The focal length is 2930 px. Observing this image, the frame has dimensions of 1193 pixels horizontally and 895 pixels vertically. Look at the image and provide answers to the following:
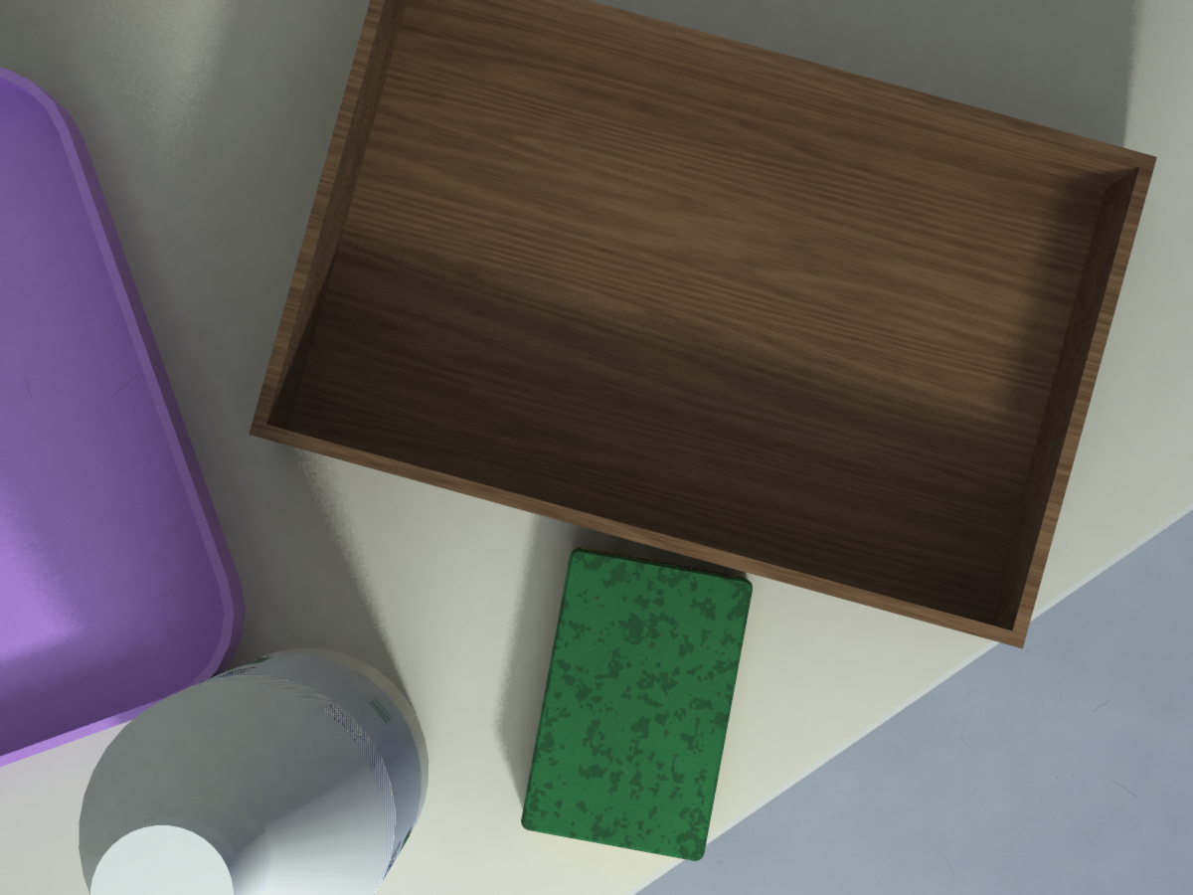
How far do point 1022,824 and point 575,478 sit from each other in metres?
0.676

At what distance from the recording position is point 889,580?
2.985ft

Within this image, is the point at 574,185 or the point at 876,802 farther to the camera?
the point at 876,802

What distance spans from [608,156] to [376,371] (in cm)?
9.9

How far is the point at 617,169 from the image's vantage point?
91.3cm

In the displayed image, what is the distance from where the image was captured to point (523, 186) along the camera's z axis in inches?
35.93

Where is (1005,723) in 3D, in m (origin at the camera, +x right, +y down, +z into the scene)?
(0.212, 0.143, 1.521)

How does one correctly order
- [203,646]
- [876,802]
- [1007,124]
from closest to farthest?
1. [1007,124]
2. [203,646]
3. [876,802]

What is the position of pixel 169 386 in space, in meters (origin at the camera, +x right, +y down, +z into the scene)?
(-0.133, -0.019, 0.910)

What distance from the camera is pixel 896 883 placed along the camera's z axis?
151.9 centimetres

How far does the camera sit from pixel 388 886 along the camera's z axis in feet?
2.989

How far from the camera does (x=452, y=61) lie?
91.4 cm

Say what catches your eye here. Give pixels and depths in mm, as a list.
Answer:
- bin [707,300]: 912 mm

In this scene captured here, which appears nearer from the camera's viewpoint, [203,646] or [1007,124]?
[1007,124]

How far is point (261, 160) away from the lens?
0.916 meters

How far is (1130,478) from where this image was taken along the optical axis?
913 millimetres

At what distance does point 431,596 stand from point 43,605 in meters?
0.121

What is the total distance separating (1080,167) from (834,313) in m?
0.088
